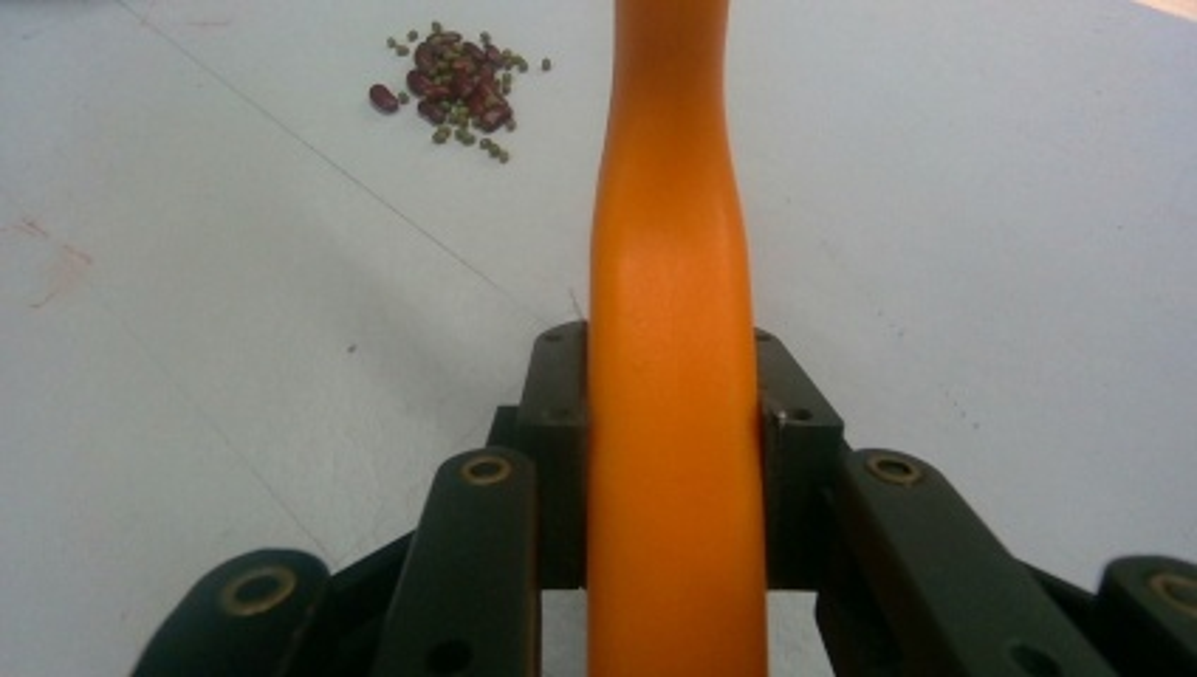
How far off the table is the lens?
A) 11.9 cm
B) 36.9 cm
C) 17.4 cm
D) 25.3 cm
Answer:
C
